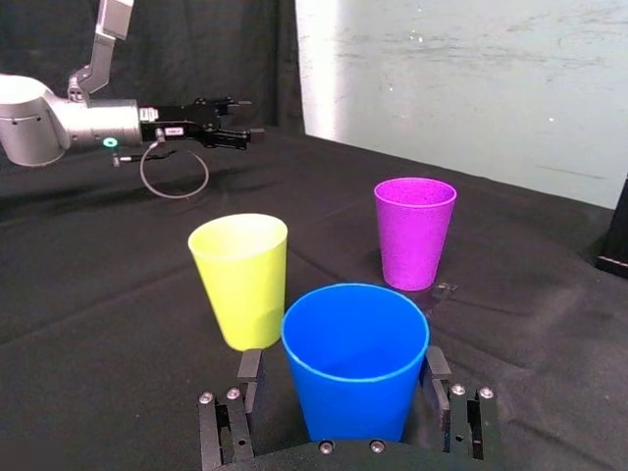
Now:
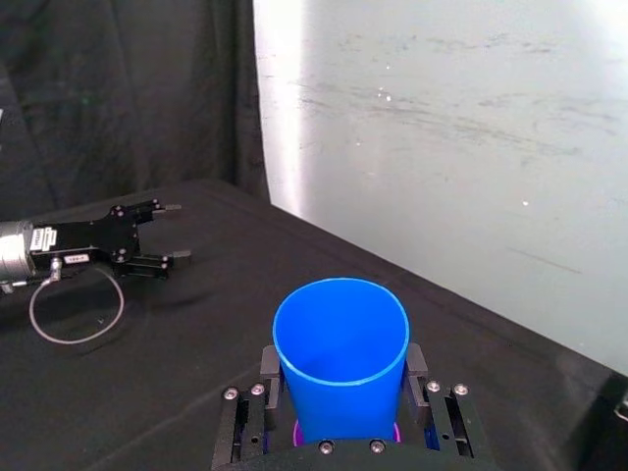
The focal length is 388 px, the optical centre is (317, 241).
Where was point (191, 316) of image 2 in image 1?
[261, 194]
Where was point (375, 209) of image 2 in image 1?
[407, 150]
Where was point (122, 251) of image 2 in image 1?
[210, 125]
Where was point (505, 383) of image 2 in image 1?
[534, 221]
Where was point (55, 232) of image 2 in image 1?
[156, 110]
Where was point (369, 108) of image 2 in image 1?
[402, 52]
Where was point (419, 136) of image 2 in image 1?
[449, 72]
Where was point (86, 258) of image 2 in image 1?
[181, 132]
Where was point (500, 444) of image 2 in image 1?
[531, 248]
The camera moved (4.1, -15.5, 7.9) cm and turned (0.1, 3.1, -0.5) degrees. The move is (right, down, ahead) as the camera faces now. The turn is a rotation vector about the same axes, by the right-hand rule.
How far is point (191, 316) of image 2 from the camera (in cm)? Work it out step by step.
In image 1: (261, 194)
Lens distortion: small
Corrected for the turn = (261, 194) rotated by (-0.1, -3.1, 0.5) degrees = (240, 194)
Shift in y = 194 − 316 = -122 px
Pixels from centre = 194 − 241 = -47 px
Depth = (focal length × move down − pixels from centre × move ahead) / shift = (388 × (-15.5) − (-47) × 7.9) / (-122) = (-6014 − (-371.3)) / (-122) = -5642.7 / (-122) = 46.3 cm
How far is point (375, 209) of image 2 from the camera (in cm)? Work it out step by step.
In image 1: (407, 150)
Lens distortion: small
Corrected for the turn = (407, 150) rotated by (-0.1, -3.1, 0.5) degrees = (386, 152)
Shift in y = 152 − 209 = -57 px
Pixels from centre = 152 − 241 = -89 px
Depth = (focal length × move down − pixels from centre × move ahead) / shift = (388 × (-15.5) − (-89) × 7.9) / (-57) = (-6014 − (-703.1)) / (-57) = -5310.9 / (-57) = 93.2 cm
